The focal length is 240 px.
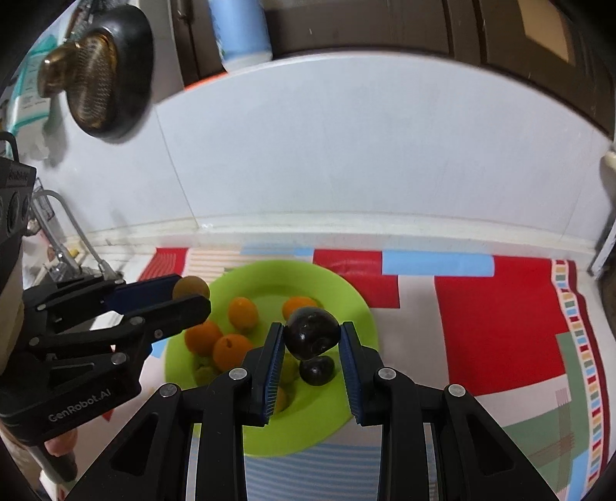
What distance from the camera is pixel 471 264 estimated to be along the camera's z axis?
25.2cm

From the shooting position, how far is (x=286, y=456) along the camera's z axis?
0.148 meters

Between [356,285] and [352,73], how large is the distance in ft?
0.748

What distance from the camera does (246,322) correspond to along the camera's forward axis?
22.7 centimetres

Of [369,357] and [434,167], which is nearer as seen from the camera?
[369,357]

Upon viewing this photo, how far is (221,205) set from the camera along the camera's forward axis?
30.5cm

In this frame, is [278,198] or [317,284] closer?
[317,284]

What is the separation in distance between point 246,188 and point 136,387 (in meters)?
0.261

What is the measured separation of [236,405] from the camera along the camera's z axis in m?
0.062

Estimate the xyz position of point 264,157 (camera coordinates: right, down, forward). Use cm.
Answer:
(-5.3, -12.2, 24.7)

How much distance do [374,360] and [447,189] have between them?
0.232m

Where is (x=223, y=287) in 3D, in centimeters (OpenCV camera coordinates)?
(-10.6, 2.7, 27.3)

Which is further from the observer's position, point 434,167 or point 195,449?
point 434,167

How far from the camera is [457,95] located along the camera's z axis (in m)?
0.153

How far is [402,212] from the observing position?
0.867 feet

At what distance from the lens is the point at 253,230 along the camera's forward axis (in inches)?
12.25

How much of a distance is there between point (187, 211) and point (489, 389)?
444mm

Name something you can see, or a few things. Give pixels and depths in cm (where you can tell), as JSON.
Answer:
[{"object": "pan", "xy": [103, 77]}, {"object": "colourful patchwork mat", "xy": [500, 328], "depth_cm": 19.5}, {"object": "white tiled wall", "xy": [346, 153], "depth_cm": 22.9}, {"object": "dark purple plum", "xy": [312, 337], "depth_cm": 10.3}, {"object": "green plate", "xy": [346, 304], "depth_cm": 23.6}, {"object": "sink tap", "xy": [84, 239]}]
